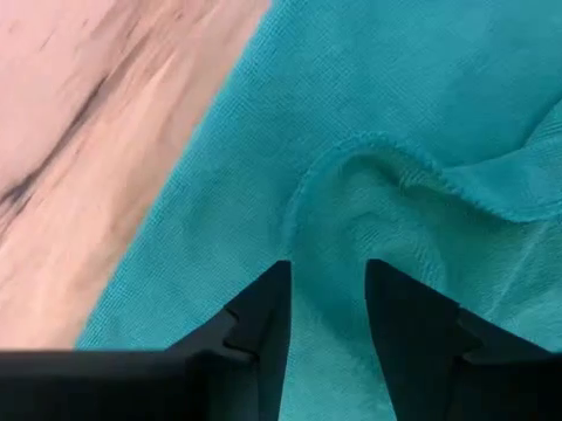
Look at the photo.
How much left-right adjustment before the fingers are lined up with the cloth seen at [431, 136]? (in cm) right: 3.0 cm
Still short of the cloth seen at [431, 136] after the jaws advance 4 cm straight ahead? no
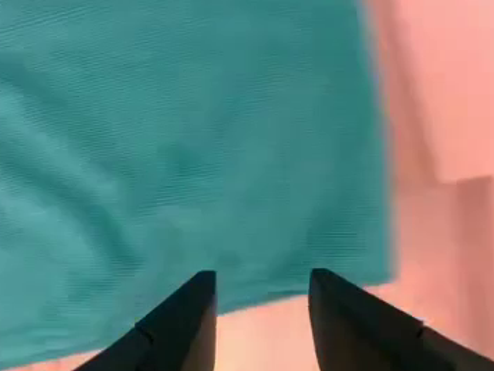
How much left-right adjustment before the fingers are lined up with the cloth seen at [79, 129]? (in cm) left: 7.4 cm
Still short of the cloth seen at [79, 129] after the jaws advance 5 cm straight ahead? yes
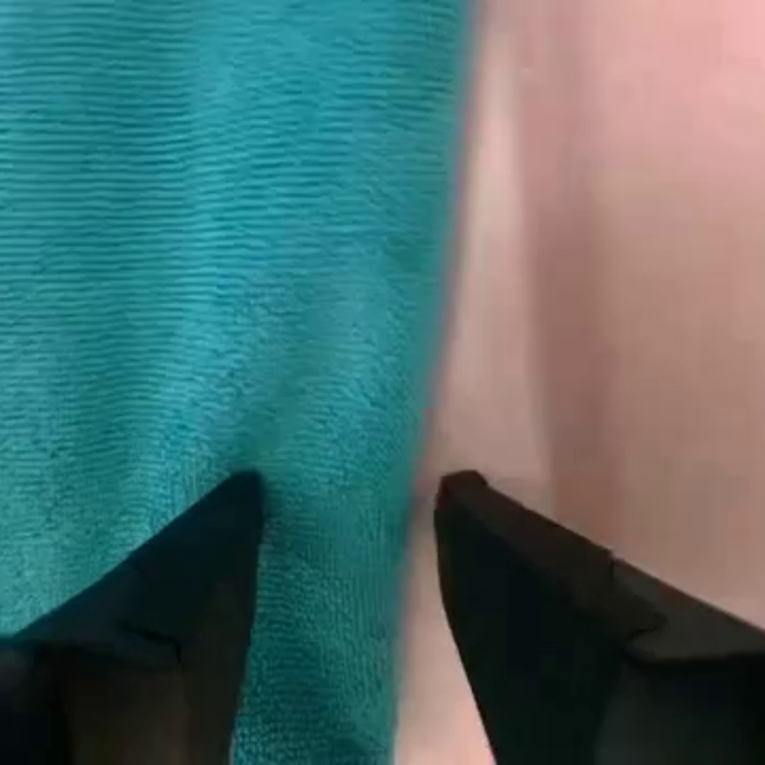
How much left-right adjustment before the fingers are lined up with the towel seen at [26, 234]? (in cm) left: 5.0 cm
